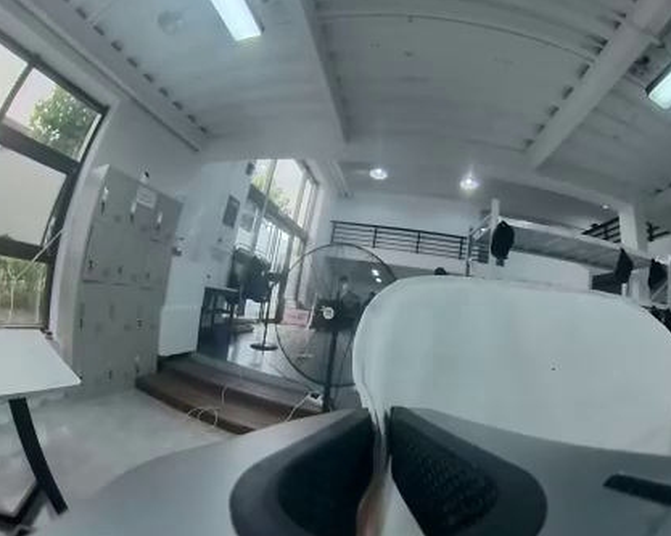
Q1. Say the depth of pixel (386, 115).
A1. roughly 221.3 centimetres

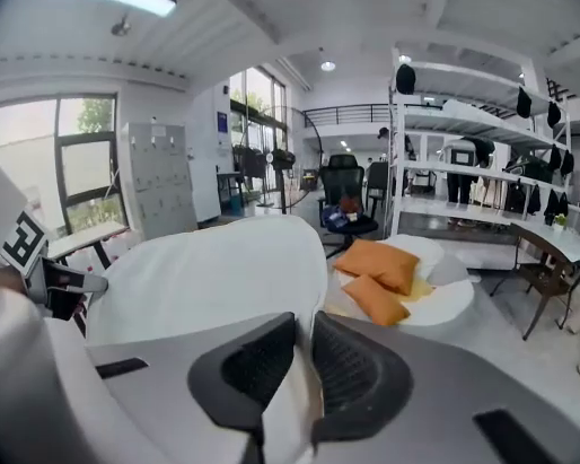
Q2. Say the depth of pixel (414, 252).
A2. roughly 115.5 centimetres

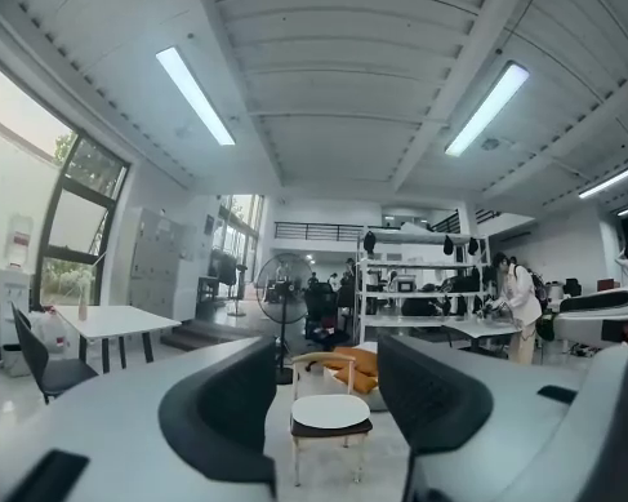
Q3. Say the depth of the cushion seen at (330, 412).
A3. roughly 87.8 centimetres

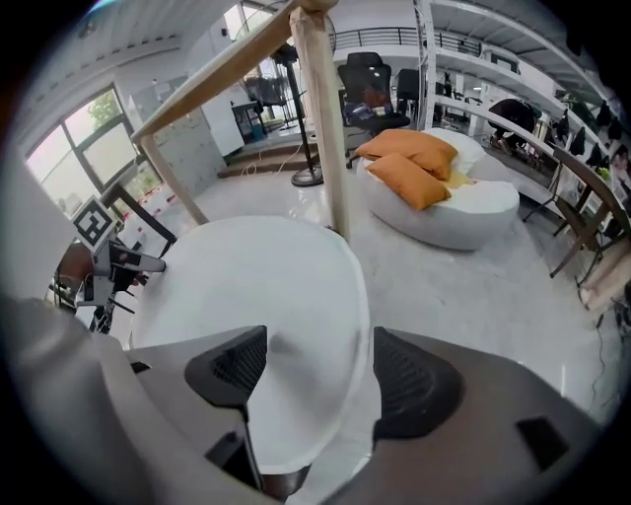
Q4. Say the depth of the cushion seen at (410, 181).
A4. roughly 51.6 centimetres

